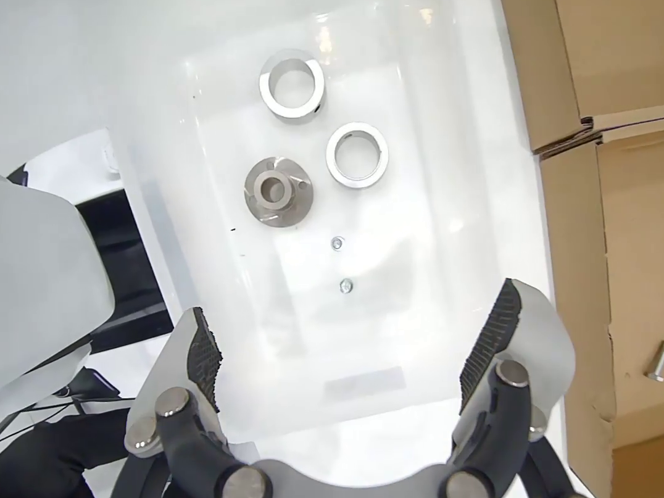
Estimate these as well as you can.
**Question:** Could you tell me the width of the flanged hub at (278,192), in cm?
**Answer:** ~5.5 centimetres.

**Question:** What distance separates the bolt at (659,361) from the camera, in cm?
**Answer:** ~26.8 centimetres.

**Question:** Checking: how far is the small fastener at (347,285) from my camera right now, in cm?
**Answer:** ~26.6 centimetres.

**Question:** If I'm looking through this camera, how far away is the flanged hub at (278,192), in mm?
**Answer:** ~231 millimetres.

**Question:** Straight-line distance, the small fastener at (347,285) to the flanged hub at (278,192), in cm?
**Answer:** ~9.6 centimetres.

